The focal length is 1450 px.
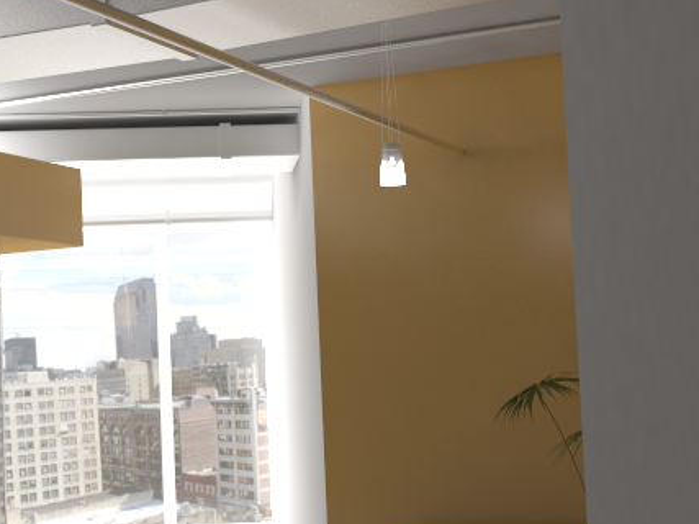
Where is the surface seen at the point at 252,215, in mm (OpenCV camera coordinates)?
(-1183, -568, 17749)

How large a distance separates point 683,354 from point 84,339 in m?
17.3

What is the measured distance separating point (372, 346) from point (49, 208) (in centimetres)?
306

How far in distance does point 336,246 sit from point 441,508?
7.71 ft

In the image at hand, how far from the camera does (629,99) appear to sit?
3706 mm

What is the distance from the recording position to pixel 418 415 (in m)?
11.9

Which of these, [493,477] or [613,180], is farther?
[493,477]

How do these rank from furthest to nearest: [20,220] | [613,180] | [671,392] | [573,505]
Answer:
[20,220] → [573,505] → [613,180] → [671,392]

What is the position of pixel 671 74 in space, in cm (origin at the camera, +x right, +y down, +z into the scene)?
(74, -43, 339)

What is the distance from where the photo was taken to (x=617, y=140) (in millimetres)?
3811

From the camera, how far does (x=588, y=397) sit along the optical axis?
416 cm

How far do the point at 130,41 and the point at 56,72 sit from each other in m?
0.97

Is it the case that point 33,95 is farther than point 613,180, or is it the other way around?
point 33,95

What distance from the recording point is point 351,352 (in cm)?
1215

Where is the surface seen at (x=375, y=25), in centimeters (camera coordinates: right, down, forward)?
(19, -169, 1047)

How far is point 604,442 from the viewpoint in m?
4.01

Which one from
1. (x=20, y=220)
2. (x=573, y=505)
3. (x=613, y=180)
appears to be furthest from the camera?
(x=20, y=220)

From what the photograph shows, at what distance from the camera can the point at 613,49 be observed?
12.6 feet

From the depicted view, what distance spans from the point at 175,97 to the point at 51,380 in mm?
8316

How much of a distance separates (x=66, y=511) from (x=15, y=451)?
1.09 metres

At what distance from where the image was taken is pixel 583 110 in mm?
4121

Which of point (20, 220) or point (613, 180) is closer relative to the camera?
point (613, 180)

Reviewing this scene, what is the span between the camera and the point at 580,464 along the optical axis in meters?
11.3
